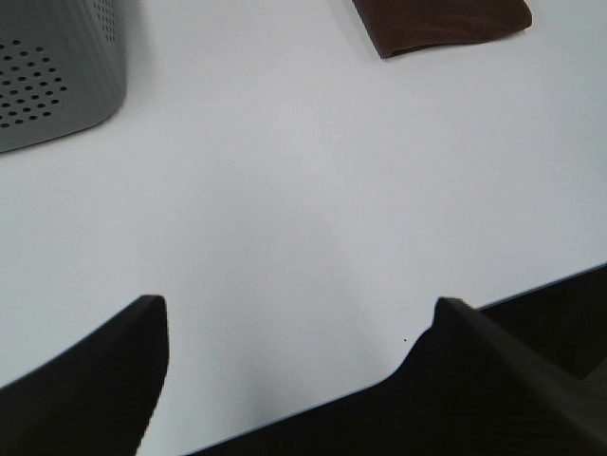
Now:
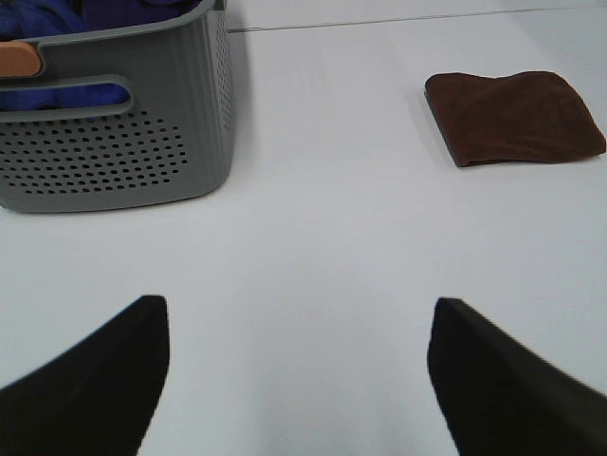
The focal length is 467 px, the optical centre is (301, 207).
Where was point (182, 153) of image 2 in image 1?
[57, 79]
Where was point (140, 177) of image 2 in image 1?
[12, 114]
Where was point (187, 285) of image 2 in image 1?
[97, 233]
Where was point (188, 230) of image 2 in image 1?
[87, 169]
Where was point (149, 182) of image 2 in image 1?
[25, 119]
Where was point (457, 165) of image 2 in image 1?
[381, 57]
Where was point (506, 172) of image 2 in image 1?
[433, 59]
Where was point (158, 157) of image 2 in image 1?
[28, 87]
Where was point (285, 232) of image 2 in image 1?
[202, 157]
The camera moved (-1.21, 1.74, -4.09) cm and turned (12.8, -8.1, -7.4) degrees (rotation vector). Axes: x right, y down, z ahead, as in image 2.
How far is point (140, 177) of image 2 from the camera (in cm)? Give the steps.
Same point in image 1: (12, 114)
Lens distortion: small
Corrected for the turn = (12, 114) rotated by (-12.8, 8.1, 7.4) degrees = (109, 193)
Disparity in x = 109 - 140 = -31 px
Pixels from centre = 109 - 301 = -192 px
Depth = (focal length * move right - pixels from centre * move ahead) / disparity = (467 * (-1.21) - (-192) * (-4.09)) / (-31) = (-565.07 - 785.28) / (-31) = -1350.35 / (-31) = 43.6 cm
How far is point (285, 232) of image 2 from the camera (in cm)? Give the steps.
Same point in image 1: (202, 157)
Lens distortion: small
Corrected for the turn = (202, 157) rotated by (-12.8, 8.1, 7.4) degrees = (270, 254)
Disparity in y = 254 - 232 = 22 px
Pixels from centre = 254 - 207 = 47 px
Depth = (focal length * move down - pixels from centre * move ahead) / disparity = (467 * 1.74 - 47 * (-4.09)) / 22 = (812.58 - (-192.23)) / 22 = 1004.81 / 22 = 45.7 cm
